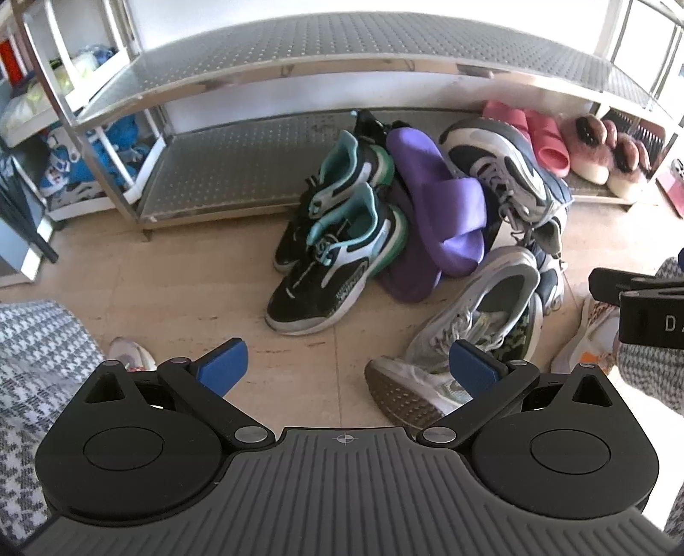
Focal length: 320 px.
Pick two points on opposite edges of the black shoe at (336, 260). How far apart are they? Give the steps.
True span ≈ 23.9 cm
Edge pixels: (275, 330), (386, 204)
Apparent span = sqrt((386 - 275)^2 + (330 - 204)^2) = 168 px
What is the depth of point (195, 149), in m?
0.65
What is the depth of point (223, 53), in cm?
38.7
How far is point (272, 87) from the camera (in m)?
0.63
